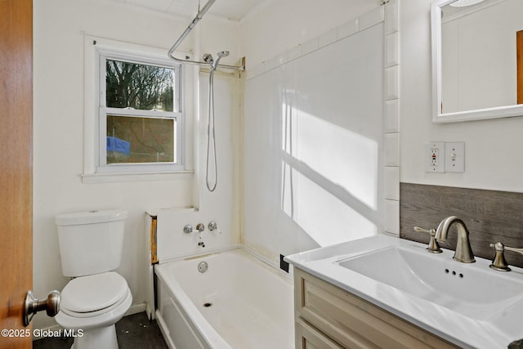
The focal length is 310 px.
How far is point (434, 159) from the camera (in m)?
1.287
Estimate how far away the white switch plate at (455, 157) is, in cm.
121.8
